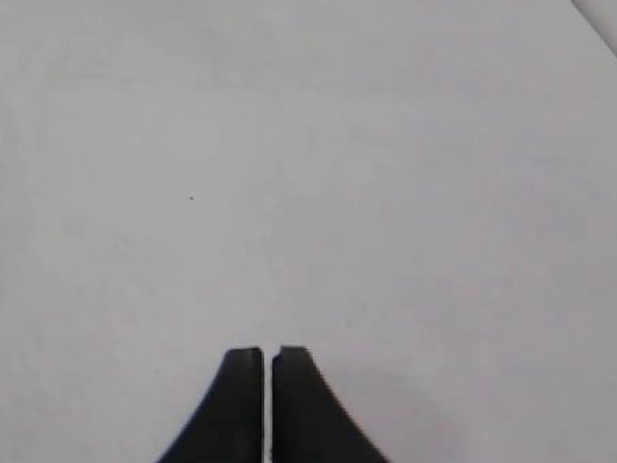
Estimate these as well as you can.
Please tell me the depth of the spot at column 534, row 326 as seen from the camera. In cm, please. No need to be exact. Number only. 29
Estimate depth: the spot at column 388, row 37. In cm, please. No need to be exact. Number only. 41
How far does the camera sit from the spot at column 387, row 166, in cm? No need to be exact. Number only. 33
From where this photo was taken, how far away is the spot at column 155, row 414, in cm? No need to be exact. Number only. 22
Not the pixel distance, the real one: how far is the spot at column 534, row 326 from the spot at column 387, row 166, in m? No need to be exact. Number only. 0.10
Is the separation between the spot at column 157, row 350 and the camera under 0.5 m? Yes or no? Yes.
